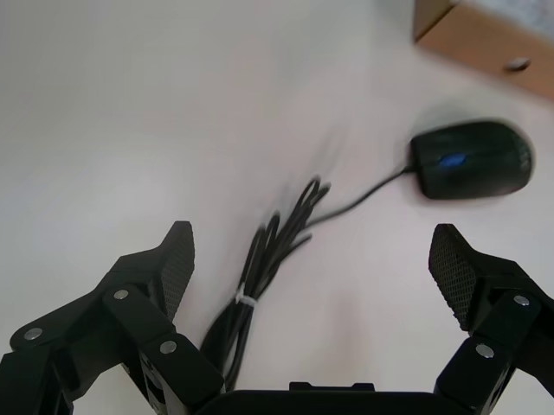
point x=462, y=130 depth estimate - 26.5 centimeters
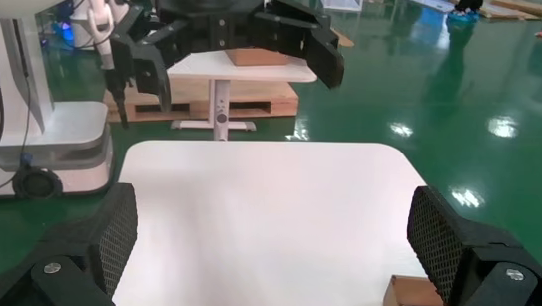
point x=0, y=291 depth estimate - 9.0 centimeters
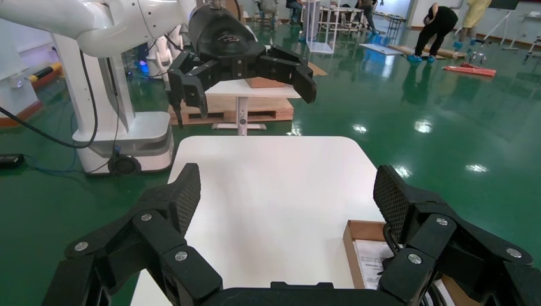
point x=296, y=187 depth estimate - 65.8 centimeters
